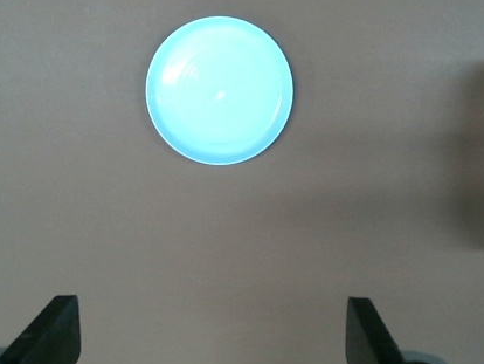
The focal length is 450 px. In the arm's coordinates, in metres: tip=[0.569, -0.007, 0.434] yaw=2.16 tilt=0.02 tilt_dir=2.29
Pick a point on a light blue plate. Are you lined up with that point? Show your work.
Light blue plate: at (221, 90)
Going straight down, the gripper lands at: (228, 170)
Gap right in the picture ≈ -0.006 m
Gap up in the picture ≈ 0.104 m
Picture right, in the arm's axes = (cos(yaw), sin(yaw)) = (cos(2.16), sin(2.16)) = (-0.556, 0.831)
Picture up, in the arm's axes = (-sin(yaw), cos(yaw)) = (-0.831, -0.556)
Move = gap right * picture right + gap up * picture up = -0.006 * (-0.556, 0.831) + 0.104 * (-0.831, -0.556) = (-0.083, -0.063) m
New position = tip + move = (0.569, -0.007) + (-0.083, -0.063) = (0.486, -0.070) m
Length of the move = sqrt((-0.083)^2 + (-0.063)^2) = 0.104 m
Lined up (within 0.02 m)? 0.104 >= 0.02, so no
